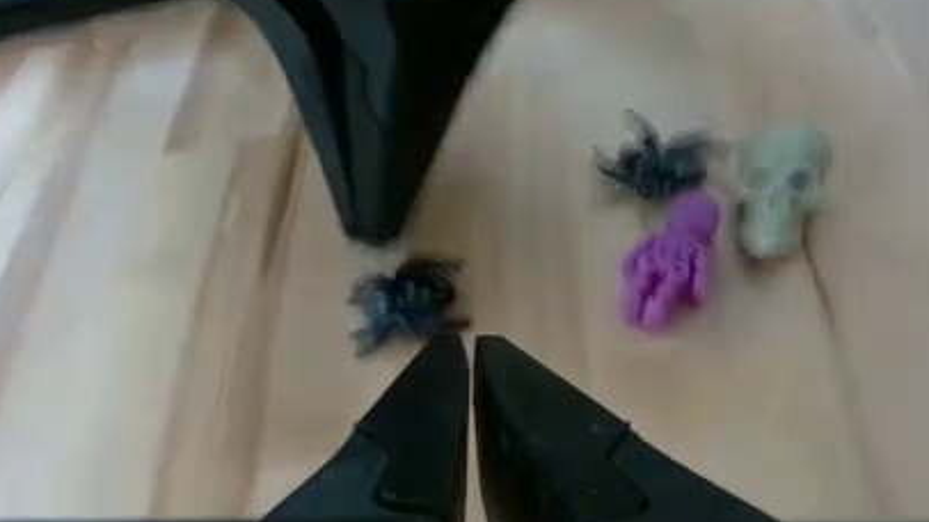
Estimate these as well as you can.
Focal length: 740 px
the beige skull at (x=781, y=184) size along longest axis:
2.9 cm
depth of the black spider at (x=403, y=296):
18.2 cm
